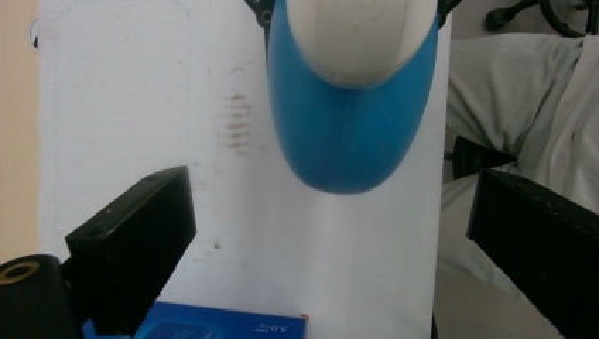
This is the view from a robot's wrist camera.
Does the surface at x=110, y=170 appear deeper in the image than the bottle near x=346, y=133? yes
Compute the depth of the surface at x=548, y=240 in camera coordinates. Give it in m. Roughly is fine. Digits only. 0.07
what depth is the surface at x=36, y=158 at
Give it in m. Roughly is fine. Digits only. 0.42
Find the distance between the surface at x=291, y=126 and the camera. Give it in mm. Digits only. 97
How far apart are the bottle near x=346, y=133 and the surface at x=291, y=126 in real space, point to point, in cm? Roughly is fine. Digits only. 2
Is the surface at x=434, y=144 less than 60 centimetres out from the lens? yes
